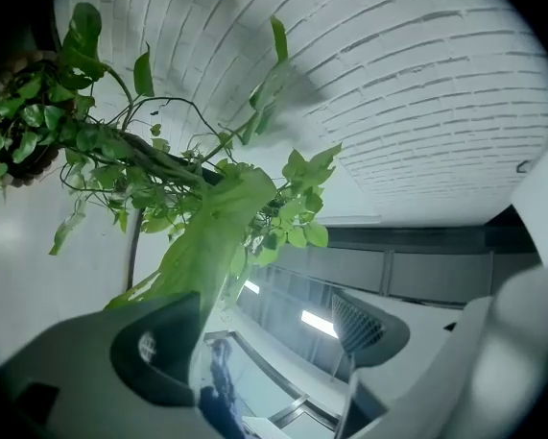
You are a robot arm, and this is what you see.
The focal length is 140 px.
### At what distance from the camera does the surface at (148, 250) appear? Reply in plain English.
It's about 333.3 cm away.

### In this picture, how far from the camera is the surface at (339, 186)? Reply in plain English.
Close to 104.3 cm.

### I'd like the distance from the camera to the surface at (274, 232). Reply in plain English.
About 65.3 cm.

